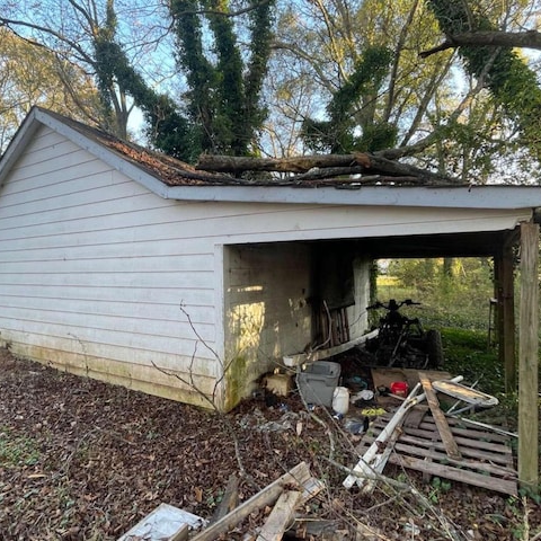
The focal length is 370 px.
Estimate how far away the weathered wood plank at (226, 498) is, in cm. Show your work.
Edge pixels: (235, 473), (214, 522)
True size ≈ 39.9 cm
Size in the image = √((235 - 214)² + (522 - 473)²) = 53 px
Distance from the camera = focal length × true size / size in the image = 370 × 39.9 / 53 = 278.5 cm
